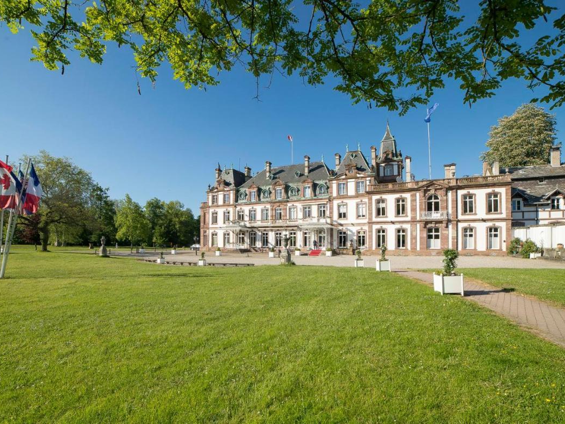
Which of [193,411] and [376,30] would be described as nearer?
[193,411]

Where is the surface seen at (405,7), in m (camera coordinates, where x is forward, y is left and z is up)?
(3.82, -1.64, 2.77)

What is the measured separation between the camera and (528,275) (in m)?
13.0

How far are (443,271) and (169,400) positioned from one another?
9.15 meters

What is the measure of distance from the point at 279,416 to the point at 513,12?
17.2ft

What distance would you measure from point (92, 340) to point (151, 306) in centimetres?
267

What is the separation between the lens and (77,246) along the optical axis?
56764mm

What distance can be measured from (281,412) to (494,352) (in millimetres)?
3648

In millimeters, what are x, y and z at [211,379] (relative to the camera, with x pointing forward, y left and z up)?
(3696, 1003, -2324)

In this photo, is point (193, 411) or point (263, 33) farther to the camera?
point (263, 33)

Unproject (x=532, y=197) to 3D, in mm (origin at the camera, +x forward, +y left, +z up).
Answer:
(30952, -26247, 1501)

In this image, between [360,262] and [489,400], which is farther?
[360,262]

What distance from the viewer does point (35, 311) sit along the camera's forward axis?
7017mm

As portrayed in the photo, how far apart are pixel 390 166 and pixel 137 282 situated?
33.5m

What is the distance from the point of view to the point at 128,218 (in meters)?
40.6

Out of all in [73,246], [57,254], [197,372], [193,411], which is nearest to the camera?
[193,411]

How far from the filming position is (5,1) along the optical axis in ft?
11.7

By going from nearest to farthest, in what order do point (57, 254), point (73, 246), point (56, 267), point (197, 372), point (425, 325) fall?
point (197, 372) < point (425, 325) < point (56, 267) < point (57, 254) < point (73, 246)

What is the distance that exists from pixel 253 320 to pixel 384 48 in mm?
5943

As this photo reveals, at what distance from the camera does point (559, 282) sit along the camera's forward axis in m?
11.0

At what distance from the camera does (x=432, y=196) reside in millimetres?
31337

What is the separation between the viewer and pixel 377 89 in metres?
4.53

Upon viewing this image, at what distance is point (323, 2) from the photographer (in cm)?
393
